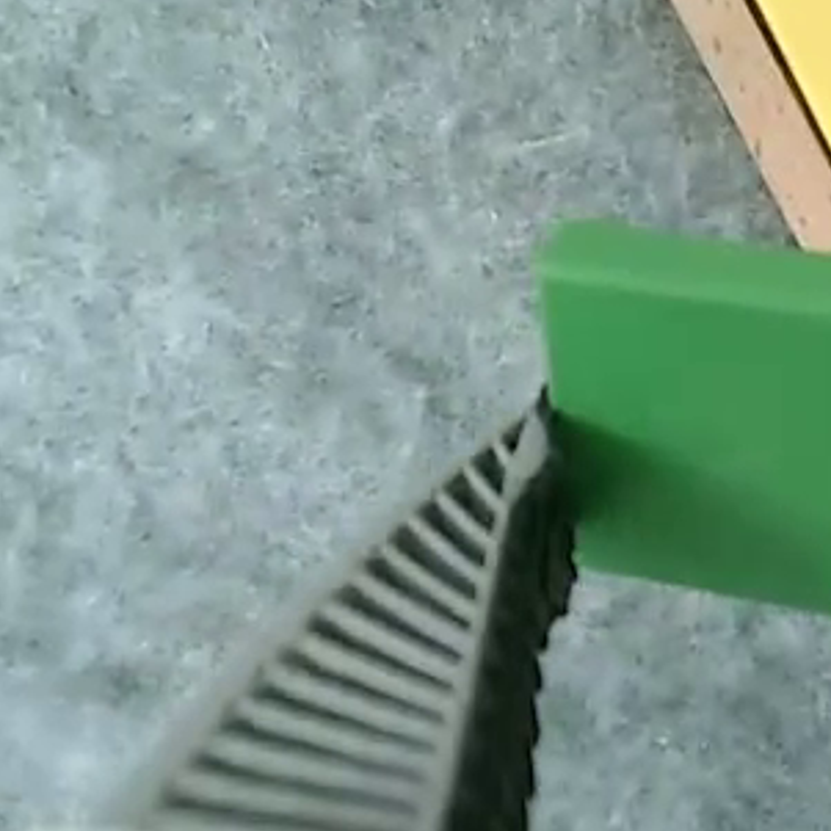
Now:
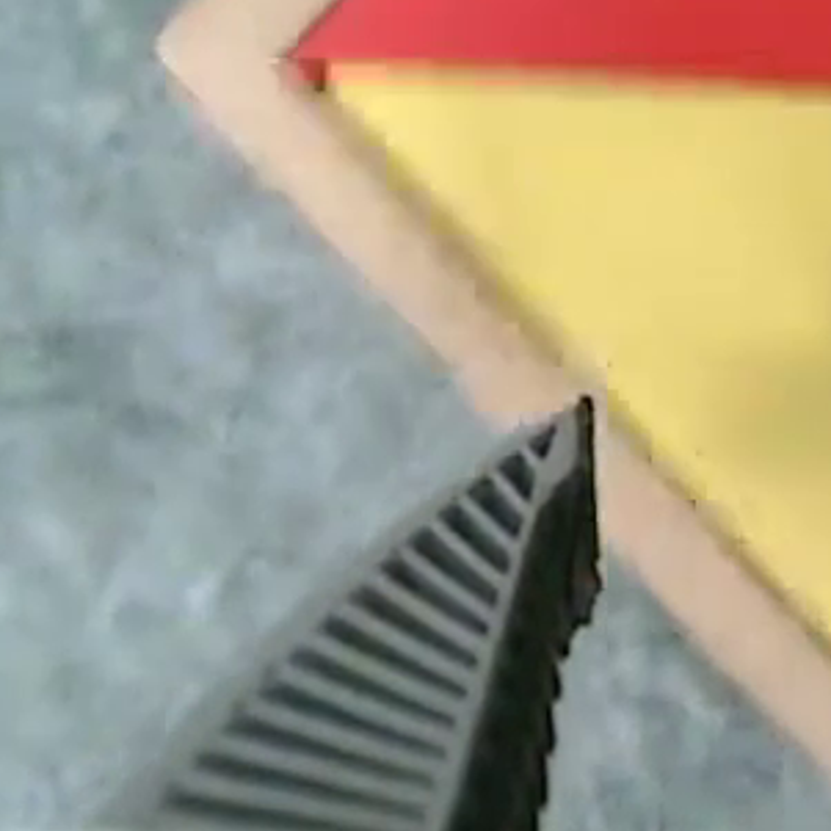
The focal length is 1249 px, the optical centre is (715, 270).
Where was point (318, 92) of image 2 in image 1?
out of view
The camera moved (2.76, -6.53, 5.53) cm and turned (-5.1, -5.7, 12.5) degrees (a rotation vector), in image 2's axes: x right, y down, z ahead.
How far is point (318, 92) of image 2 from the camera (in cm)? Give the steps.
Match in image 1: out of view, so can't triangulate
Estimated depth: about 12.0 cm
